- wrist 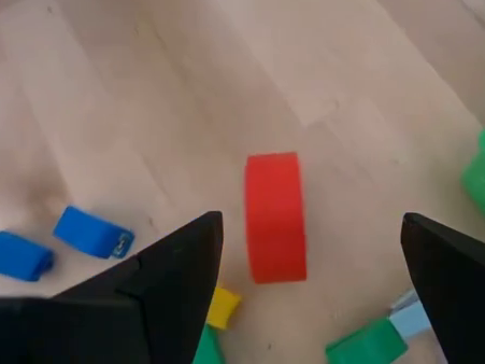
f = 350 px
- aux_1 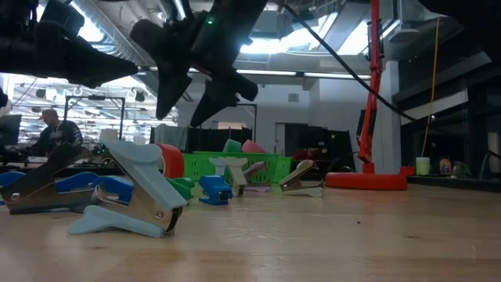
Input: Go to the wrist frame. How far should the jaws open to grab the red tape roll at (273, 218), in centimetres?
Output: 2.4 centimetres
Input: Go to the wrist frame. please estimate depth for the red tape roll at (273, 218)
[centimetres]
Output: 14.3 centimetres
